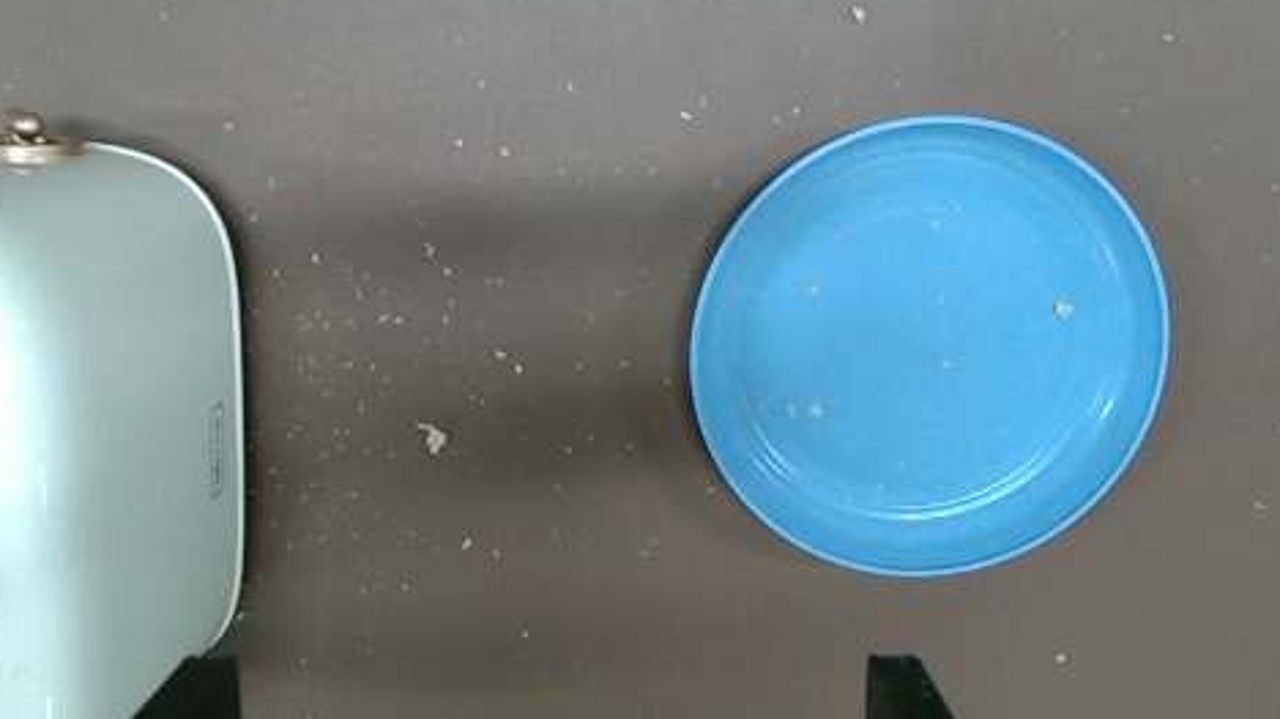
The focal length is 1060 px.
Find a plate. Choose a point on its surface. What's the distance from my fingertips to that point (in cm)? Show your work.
Where the fingertips would meet: at (558, 677), depth ≈ 16.4 cm
Plate: at (928, 348), depth ≈ 45.6 cm
Forward = object depth - fingertip depth = 45.6 - 16.4 = 29.2 cm
Right of the fingertips ≈ 14.1 cm
Down from the fingertips ≈ -3.1 cm
Total distance = sqrt(forward^2 + right^2 + down^2) = sqrt(29.2^2 + 14.1^2 + (-3.1)^2) = 32.6 cm
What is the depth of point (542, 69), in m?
0.433
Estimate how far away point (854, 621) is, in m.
0.489
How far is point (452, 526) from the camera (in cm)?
47.5
